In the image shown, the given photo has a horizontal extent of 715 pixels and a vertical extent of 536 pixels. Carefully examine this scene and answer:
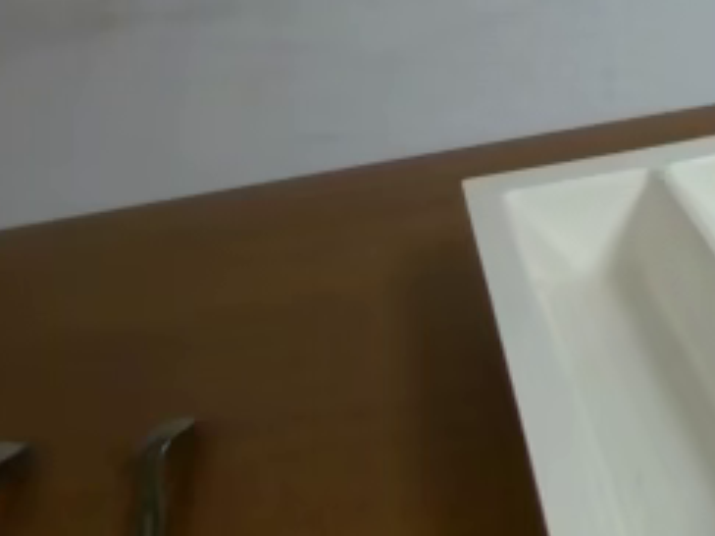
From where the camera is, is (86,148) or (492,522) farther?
(86,148)

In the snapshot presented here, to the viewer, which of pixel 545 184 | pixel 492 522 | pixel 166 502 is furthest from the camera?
pixel 545 184

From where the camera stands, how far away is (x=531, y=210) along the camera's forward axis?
1.437ft

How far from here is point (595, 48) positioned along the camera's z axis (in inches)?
22.82

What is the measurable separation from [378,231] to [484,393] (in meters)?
0.162

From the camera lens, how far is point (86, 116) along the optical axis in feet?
1.962

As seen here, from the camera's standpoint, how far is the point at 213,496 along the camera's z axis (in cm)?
37.2

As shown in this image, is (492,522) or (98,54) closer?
(492,522)

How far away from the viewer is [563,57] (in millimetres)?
583

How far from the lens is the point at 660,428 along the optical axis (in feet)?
1.151

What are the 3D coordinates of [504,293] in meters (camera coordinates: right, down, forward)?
(0.058, 0.010, 0.369)

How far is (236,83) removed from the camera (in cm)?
58.9

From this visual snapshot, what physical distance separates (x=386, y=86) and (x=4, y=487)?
0.315 metres

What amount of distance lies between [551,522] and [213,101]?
39.9 cm

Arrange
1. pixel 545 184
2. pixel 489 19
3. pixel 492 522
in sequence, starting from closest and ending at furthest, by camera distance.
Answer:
pixel 492 522, pixel 545 184, pixel 489 19

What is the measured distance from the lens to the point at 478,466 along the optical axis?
0.353 metres

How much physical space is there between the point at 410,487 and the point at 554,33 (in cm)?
33.3

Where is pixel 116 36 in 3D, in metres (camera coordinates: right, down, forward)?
(-0.138, -0.134, 0.576)

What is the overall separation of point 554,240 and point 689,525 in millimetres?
169

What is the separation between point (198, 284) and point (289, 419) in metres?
0.141

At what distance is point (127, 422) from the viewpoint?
0.424 meters

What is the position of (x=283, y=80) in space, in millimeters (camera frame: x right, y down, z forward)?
(-43, -113, 589)

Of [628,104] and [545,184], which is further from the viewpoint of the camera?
[628,104]
